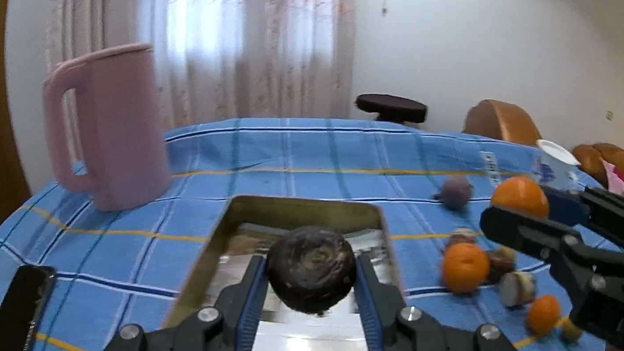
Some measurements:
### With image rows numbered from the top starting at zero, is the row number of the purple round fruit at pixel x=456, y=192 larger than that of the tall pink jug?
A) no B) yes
B) yes

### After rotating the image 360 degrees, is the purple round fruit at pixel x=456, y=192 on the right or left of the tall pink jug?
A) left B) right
B) right

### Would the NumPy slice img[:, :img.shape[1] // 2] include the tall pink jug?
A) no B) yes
B) yes

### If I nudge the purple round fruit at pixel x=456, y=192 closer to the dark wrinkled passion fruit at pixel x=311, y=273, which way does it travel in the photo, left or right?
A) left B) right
A) left

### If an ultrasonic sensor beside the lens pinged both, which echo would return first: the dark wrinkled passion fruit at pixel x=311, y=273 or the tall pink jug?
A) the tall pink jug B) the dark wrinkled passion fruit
B) the dark wrinkled passion fruit

